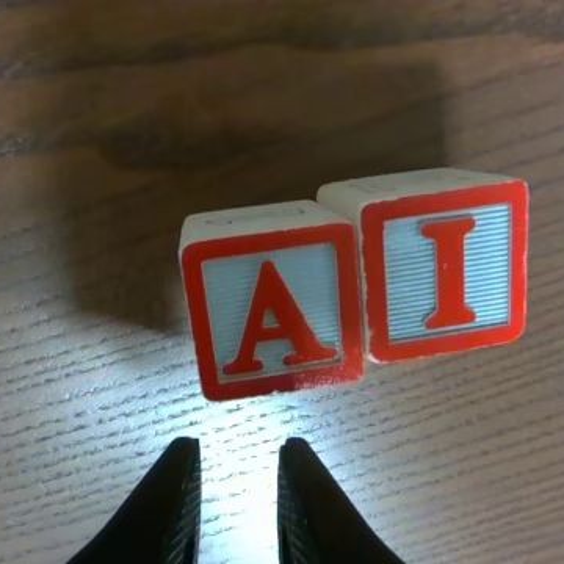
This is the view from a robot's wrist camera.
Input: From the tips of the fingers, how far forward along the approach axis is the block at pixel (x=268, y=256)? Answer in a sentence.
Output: The approach-axis offset between the TCP and the block at pixel (x=268, y=256) is 0.006 m.
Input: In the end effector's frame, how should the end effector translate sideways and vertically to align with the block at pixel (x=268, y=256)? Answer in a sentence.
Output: The in-plane displacement from the gripper axis to the block at pixel (x=268, y=256) amounts to 0.006 m right and 0.040 m up.
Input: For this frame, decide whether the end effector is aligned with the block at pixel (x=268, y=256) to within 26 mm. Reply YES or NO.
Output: NO.
